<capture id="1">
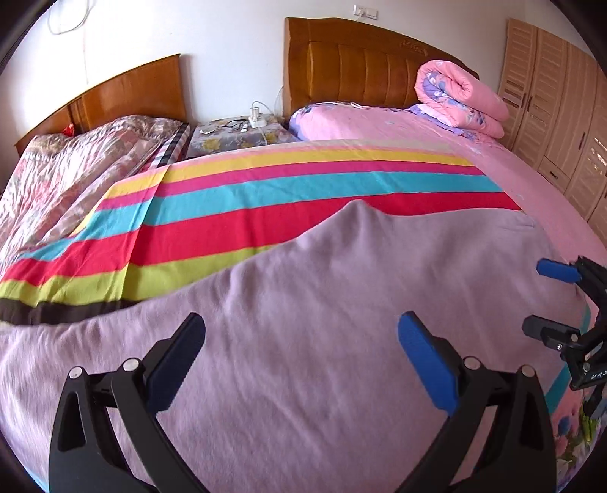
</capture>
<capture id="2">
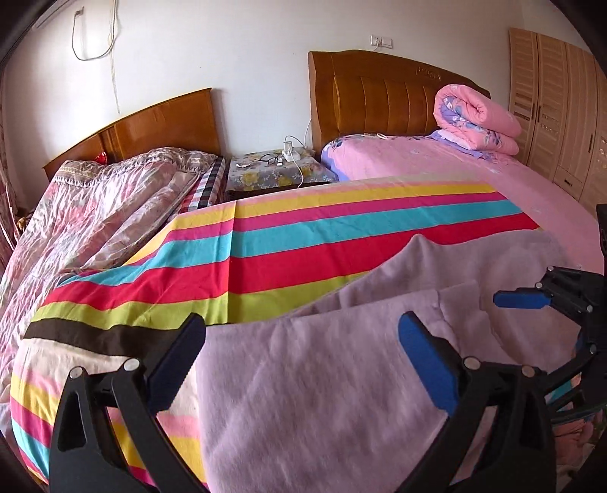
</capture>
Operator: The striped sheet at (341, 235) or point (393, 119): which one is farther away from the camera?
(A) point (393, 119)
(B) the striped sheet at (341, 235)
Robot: (A)
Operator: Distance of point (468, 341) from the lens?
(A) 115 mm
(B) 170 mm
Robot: (B)
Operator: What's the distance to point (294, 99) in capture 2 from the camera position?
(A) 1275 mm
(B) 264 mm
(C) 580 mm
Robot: (A)
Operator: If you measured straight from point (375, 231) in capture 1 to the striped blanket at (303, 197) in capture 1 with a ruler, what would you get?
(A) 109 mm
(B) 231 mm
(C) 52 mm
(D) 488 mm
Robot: (A)
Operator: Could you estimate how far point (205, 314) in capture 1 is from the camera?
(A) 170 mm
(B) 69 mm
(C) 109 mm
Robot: (A)
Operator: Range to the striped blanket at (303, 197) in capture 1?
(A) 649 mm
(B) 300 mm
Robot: (B)
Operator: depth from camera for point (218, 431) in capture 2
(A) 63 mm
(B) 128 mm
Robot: (B)
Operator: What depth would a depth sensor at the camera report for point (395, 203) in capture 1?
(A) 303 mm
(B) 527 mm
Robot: (A)
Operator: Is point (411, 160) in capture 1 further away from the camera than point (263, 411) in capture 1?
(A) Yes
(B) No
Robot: (A)
